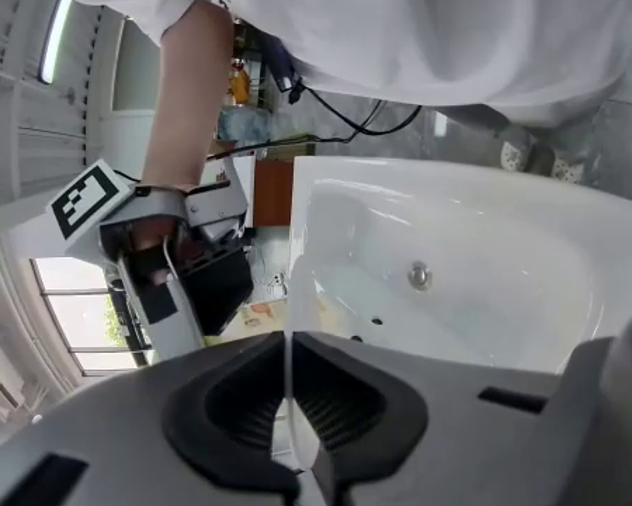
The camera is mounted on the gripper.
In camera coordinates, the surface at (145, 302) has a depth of 10.3 cm.
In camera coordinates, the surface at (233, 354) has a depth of 8.0 cm.
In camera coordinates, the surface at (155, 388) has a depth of 5.0 cm.
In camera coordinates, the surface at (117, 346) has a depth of 339.3 cm.
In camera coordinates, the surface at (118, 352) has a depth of 343.0 cm.
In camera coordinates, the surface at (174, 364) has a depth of 6.5 cm.
